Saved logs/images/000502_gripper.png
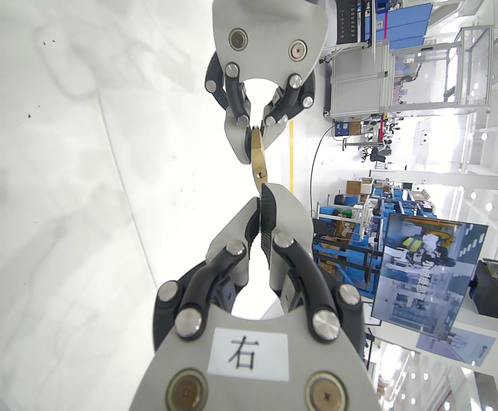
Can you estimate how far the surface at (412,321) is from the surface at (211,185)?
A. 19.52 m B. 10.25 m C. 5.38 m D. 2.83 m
D
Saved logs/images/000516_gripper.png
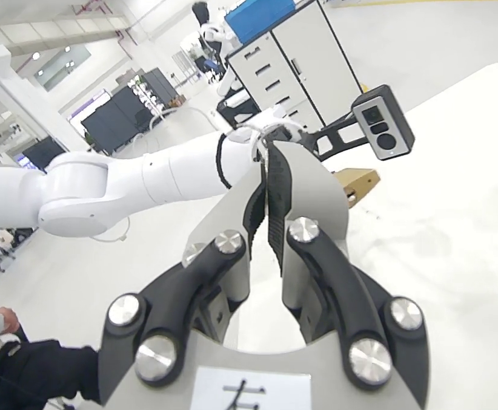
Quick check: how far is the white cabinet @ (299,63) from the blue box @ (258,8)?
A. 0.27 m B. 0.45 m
B
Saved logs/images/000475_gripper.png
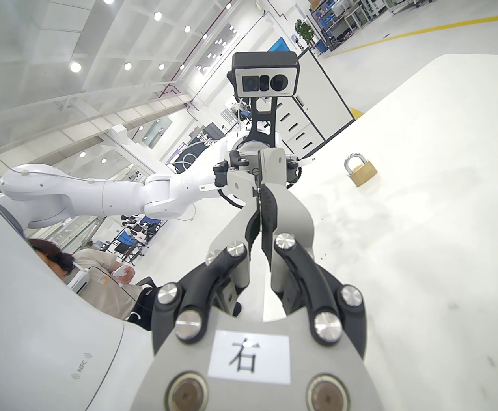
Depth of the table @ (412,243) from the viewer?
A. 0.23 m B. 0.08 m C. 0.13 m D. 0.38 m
A
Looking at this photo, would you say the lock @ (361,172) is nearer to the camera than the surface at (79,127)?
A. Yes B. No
A
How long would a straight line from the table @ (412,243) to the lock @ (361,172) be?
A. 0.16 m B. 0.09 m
A
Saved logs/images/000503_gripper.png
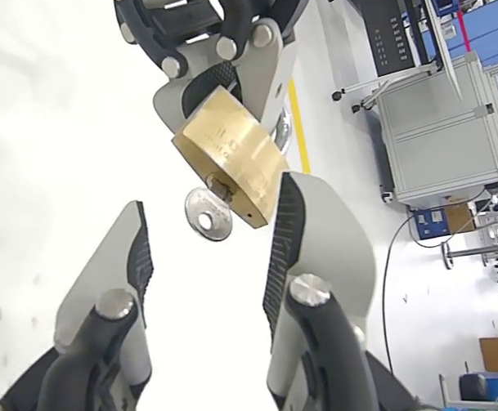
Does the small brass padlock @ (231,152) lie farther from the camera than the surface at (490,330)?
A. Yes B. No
B
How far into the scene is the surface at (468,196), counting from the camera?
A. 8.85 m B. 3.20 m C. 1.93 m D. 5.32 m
B
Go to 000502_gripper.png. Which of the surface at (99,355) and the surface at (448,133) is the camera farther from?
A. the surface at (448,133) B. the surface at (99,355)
A
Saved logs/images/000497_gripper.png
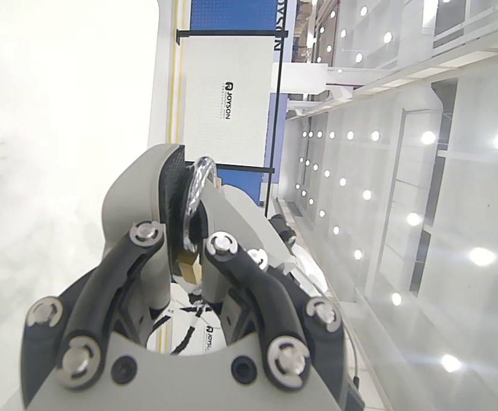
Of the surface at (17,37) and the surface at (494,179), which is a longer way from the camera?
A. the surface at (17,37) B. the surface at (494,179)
B
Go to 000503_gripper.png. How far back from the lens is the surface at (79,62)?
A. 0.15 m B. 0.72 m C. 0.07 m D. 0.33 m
D
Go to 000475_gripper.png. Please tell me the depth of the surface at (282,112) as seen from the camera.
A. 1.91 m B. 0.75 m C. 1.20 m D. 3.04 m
A
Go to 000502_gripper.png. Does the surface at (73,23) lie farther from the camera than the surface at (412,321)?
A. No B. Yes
A
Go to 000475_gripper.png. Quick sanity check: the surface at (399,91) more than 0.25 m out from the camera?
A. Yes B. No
A
